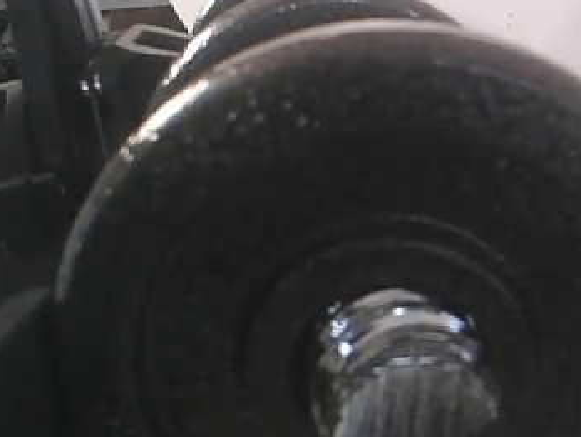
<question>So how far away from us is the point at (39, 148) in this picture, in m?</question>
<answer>Roughly 0.237 m.</answer>
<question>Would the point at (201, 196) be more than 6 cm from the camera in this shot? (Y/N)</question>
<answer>Y.</answer>
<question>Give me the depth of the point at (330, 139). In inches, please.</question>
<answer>Roughly 3.6 in.</answer>
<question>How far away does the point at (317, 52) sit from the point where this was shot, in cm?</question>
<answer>Roughly 9.1 cm.</answer>
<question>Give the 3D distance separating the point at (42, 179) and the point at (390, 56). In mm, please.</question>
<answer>Roughly 165 mm.</answer>
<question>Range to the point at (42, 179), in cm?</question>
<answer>Roughly 23.5 cm.</answer>
